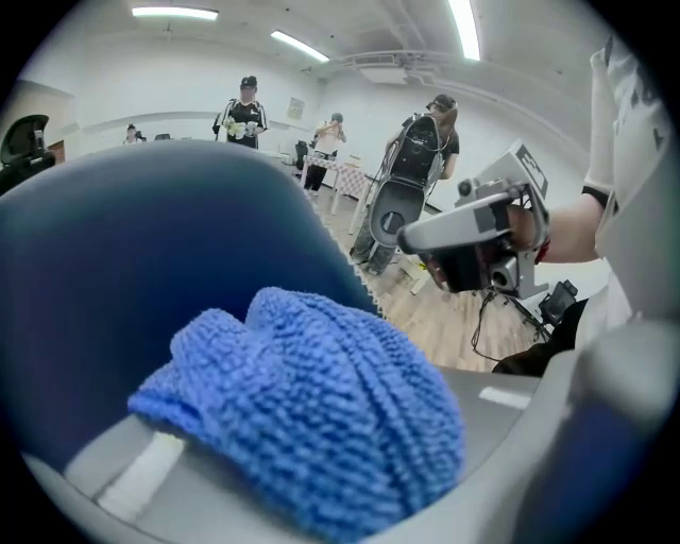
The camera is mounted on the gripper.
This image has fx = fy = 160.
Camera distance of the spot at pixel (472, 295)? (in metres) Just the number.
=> 1.58
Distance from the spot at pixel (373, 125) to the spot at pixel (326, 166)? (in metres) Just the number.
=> 2.07
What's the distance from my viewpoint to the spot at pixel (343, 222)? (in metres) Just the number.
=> 2.35
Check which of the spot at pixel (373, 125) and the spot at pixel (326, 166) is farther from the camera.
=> spot at pixel (373, 125)
